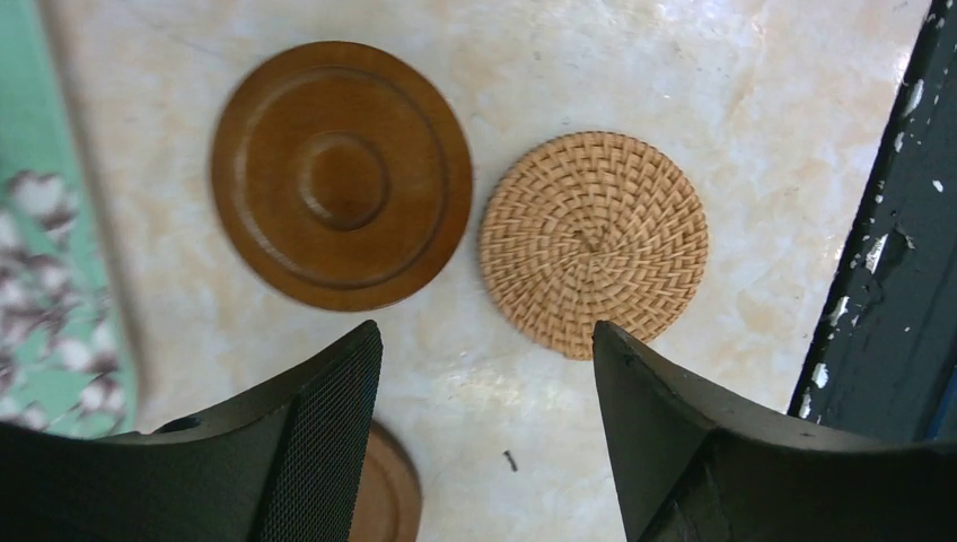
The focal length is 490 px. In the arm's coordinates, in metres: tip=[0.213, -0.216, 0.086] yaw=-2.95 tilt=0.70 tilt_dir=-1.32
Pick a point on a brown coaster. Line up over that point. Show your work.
Brown coaster: at (593, 243)
Going straight down, the gripper lands at: (494, 288)
Offset right in the image ≈ 0.042 m
Offset up in the image ≈ 0.020 m
Image right, in the arm's axes = (cos(yaw), sin(yaw)) = (cos(-2.95), sin(-2.95)) = (-0.982, -0.190)
Image up, in the arm's axes = (-sin(yaw), cos(yaw)) = (0.190, -0.982)
Move = offset right × image right + offset up × image up = 0.042 × (-0.982, -0.190) + 0.020 × (0.190, -0.982) = (-0.037, -0.028) m
Goal = tip + move = (0.213, -0.216) + (-0.037, -0.028) = (0.176, -0.244) m
Length of the move = √((-0.037)² + (-0.028)²) = 0.046 m
Lined up before the move (within 0.02 m)? 0.046 ≥ 0.02, so no
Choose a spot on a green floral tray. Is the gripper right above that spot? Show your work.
Green floral tray: at (68, 369)
Going straight down, the gripper lands at: (494, 288)
Offset right in the image ≈ -0.197 m
Offset up in the image ≈ -0.039 m
Image right, in the arm's axes = (cos(yaw), sin(yaw)) = (cos(-2.95), sin(-2.95)) = (-0.982, -0.190)
Image up, in the arm's axes = (-sin(yaw), cos(yaw)) = (0.190, -0.982)
Move = offset right × image right + offset up × image up = -0.197 × (-0.982, -0.190) + (-0.039) × (0.190, -0.982) = (0.186, 0.076) m
Goal = tip + move = (0.213, -0.216) + (0.186, 0.076) = (0.399, -0.140) m
Length of the move = √(0.186² + 0.076²) = 0.201 m
Lined up (within 0.02 m)? 0.201 ≥ 0.02, so no
